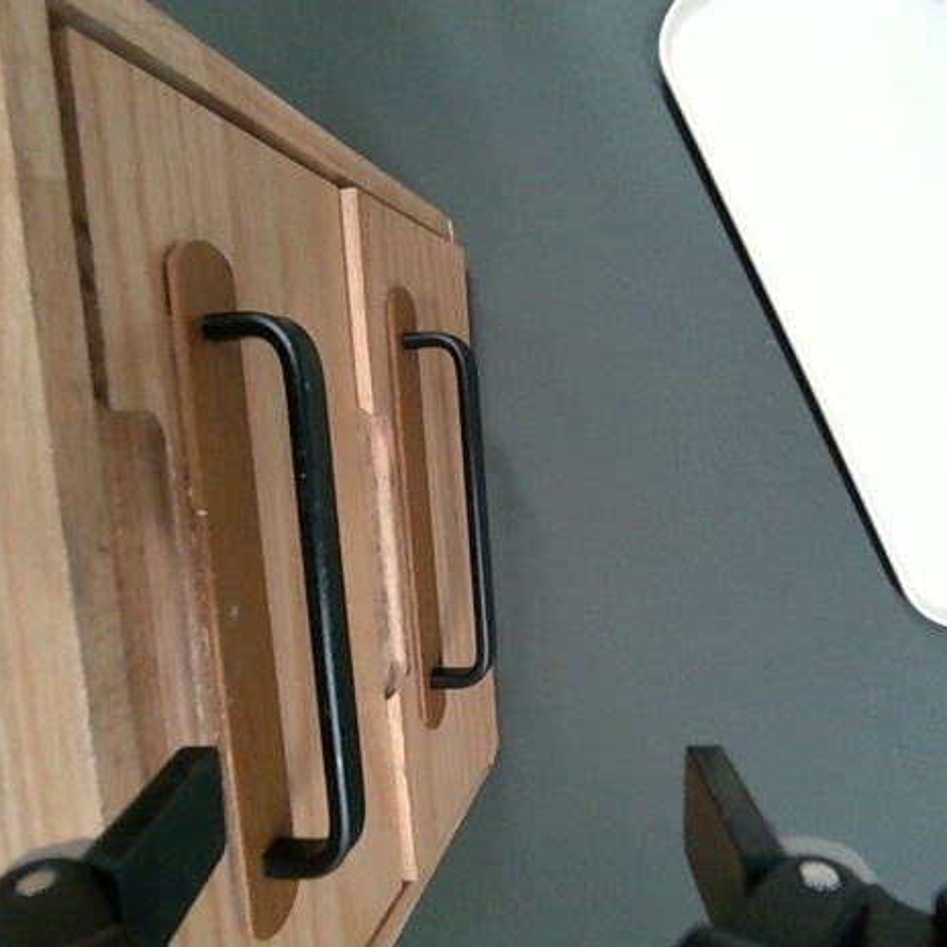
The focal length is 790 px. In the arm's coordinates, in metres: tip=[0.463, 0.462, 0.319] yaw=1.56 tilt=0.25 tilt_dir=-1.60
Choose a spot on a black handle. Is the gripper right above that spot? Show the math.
Black handle: pixel (292, 858)
Going straight down, the gripper lands at: (621, 509)
Offset right in the image ≈ -0.067 m
Offset up in the image ≈ -0.065 m
Image right, in the arm's axes = (cos(yaw), sin(yaw)) = (cos(1.56), sin(1.56)) = (0.011, 1.000)
Image up, in the arm's axes = (-sin(yaw), cos(yaw)) = (-1.000, 0.011)
Move = offset right × image right + offset up × image up = -0.067 × (0.011, 1.000) + (-0.065) × (-1.000, 0.011) = (0.064, -0.068) m
Target = tip + move = (0.463, 0.462) + (0.064, -0.068) = (0.527, 0.394) m
Length of the move = √(0.064² + (-0.068)²) = 0.093 m
Lined up (within 0.02 m)? 0.093 ≥ 0.02, so no
